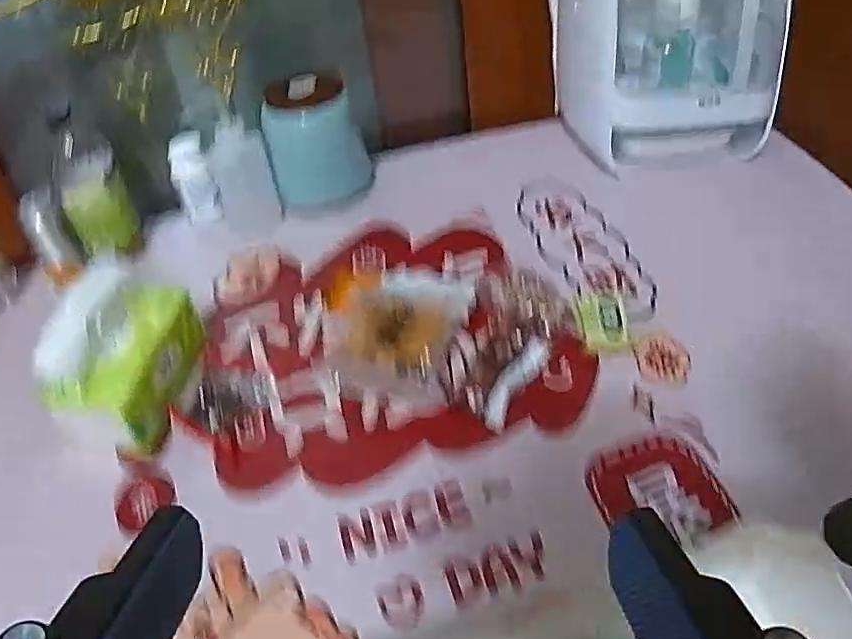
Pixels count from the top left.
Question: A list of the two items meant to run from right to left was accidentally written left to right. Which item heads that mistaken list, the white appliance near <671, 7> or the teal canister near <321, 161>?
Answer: The teal canister

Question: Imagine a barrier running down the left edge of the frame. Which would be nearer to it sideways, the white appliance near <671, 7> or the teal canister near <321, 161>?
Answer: The teal canister

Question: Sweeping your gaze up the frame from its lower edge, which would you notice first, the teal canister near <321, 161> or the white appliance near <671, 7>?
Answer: The teal canister

